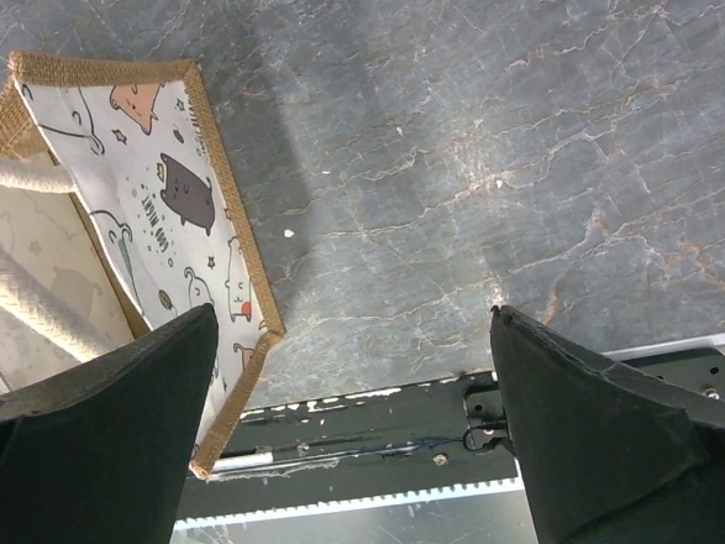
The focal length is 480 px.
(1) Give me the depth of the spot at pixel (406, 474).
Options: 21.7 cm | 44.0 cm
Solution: 44.0 cm
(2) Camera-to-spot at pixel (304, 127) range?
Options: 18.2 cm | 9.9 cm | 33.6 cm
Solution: 33.6 cm
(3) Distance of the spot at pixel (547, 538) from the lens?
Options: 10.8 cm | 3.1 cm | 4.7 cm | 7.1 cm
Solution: 10.8 cm
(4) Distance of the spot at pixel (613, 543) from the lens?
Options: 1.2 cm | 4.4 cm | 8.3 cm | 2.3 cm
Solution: 8.3 cm
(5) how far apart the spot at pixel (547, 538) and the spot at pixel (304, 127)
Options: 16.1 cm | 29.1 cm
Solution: 29.1 cm
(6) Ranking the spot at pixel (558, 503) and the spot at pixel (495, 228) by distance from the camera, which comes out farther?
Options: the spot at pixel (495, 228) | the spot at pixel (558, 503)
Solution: the spot at pixel (495, 228)
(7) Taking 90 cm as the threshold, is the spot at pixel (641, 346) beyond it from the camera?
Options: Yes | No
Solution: No
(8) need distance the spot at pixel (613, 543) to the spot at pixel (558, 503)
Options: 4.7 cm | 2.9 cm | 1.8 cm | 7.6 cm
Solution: 1.8 cm
